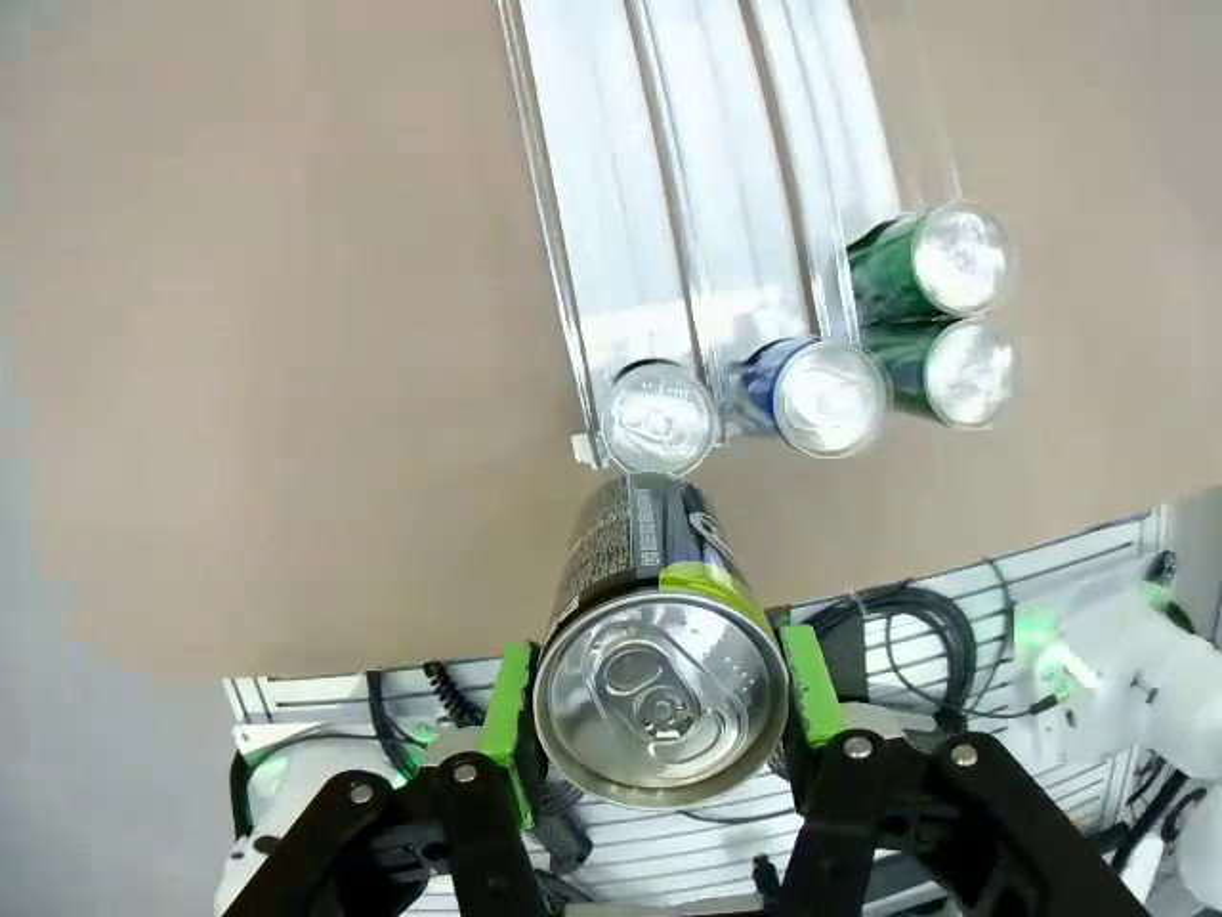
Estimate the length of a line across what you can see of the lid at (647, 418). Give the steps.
Real size ≈ 5.0 cm
Edge pixels: (602, 418), (715, 418)
Apparent size = 715 - 602 = 113 px
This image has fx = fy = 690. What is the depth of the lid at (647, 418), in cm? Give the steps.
Depth = focal length * real size / apparent size = 690 * 5.0 / 113 = 30.5 cm
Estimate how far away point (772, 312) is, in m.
0.410
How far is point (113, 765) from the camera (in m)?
1.510
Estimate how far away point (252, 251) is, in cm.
40.9
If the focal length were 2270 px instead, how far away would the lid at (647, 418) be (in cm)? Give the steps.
Depth = focal length * real size / apparent size = 2270 * 5.0 / 113 = 100.4 cm
